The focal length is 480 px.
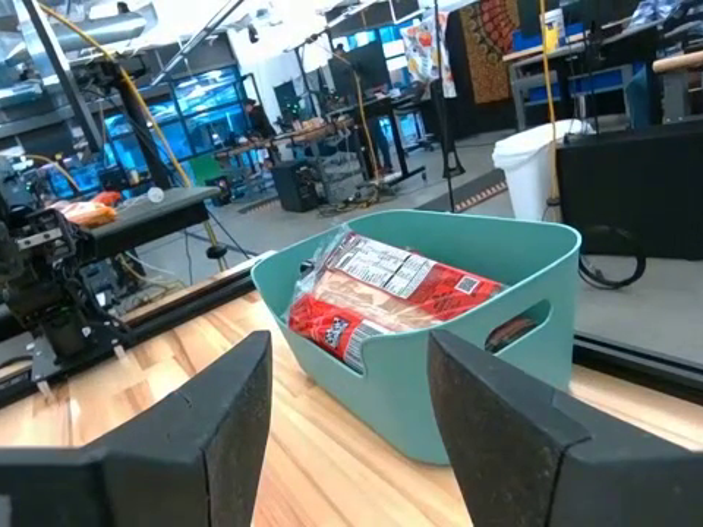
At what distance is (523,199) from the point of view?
252.2cm

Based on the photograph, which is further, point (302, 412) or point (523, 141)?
point (523, 141)

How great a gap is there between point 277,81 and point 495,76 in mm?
2293

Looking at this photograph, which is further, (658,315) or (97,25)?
(97,25)

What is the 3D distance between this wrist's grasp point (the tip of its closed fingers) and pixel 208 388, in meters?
0.044

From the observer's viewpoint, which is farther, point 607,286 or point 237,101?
point 237,101

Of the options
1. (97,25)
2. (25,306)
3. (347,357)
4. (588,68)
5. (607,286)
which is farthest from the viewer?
(97,25)

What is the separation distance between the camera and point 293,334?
413mm

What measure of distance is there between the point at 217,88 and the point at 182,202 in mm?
4509

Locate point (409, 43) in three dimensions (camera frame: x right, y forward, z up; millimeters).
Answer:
(577, 4879, 2243)

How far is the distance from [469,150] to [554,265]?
525.4 centimetres

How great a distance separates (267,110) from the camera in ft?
17.141

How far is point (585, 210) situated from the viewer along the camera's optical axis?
2.249 meters

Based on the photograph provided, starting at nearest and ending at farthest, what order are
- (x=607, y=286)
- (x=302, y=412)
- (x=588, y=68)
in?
(x=302, y=412) → (x=607, y=286) → (x=588, y=68)

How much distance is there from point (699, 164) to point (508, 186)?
0.816m

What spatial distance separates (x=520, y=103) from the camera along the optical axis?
4.696 metres

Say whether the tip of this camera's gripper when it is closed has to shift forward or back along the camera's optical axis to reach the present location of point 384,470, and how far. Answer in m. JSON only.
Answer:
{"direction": "forward", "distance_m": 0.231}

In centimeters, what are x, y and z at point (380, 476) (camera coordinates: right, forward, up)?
(2.0, 33.8, -15.1)

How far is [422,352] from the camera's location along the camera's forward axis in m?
0.284

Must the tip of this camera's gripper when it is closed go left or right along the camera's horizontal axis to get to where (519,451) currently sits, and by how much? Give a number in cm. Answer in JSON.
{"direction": "right", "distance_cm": 2.4}

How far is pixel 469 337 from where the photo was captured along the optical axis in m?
0.281

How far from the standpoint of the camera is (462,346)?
0.098 metres

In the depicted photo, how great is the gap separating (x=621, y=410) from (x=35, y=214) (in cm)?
58.5

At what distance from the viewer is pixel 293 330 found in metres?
0.408

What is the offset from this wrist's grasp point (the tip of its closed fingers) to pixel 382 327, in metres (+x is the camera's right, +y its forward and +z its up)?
(0.021, 0.236, -0.027)

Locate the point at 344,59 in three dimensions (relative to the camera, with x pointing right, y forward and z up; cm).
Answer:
(-6.9, 437.5, 188.4)

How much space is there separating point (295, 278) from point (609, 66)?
101.87 inches
